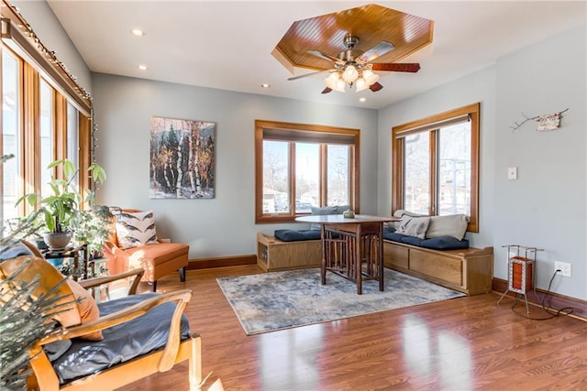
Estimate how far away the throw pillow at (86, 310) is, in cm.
136.0
